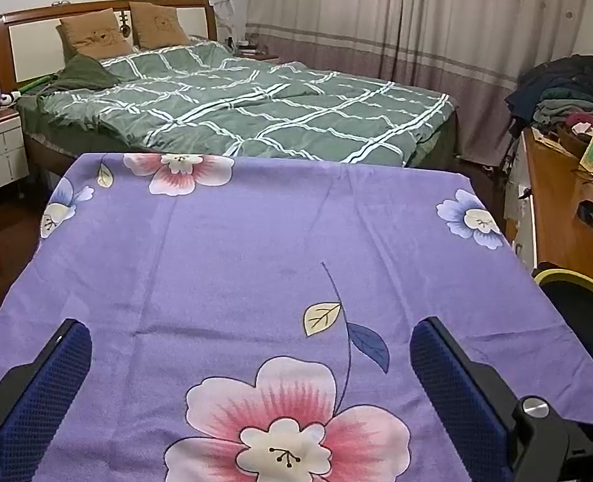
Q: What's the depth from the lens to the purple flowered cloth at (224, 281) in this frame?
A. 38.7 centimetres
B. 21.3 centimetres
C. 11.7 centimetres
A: A
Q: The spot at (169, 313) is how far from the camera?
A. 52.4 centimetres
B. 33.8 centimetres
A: B
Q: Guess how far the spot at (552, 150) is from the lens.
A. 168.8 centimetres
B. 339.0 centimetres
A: A
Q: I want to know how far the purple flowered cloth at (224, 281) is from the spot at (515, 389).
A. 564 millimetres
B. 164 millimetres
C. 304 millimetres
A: C
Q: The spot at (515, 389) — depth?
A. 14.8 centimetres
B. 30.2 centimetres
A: B
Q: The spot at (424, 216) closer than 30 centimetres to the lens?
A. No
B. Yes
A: A
